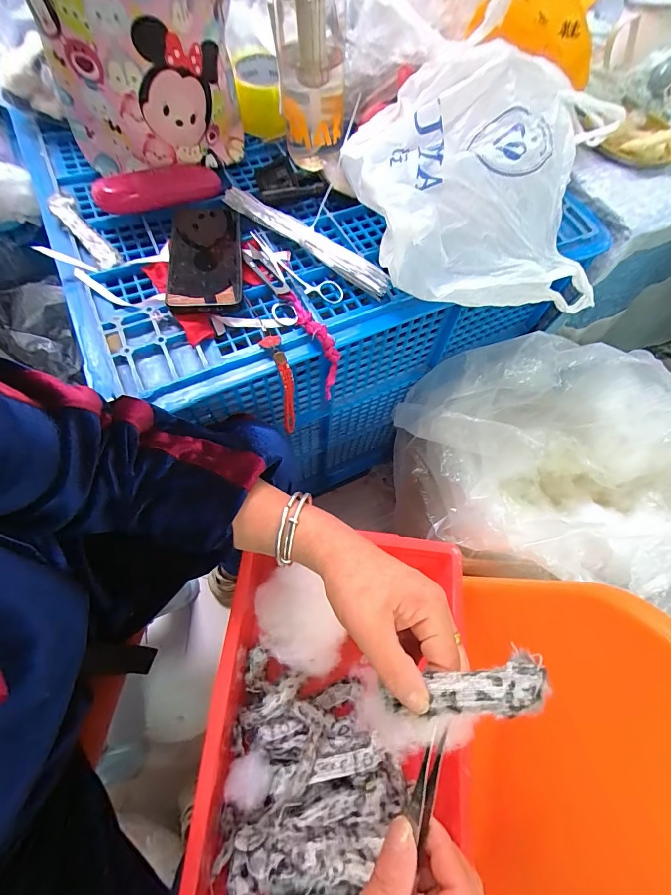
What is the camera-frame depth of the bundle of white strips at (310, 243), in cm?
45.9
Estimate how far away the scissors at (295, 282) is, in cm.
44.7
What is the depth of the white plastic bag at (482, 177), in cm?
39.8
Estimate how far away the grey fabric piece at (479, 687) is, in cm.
23.2
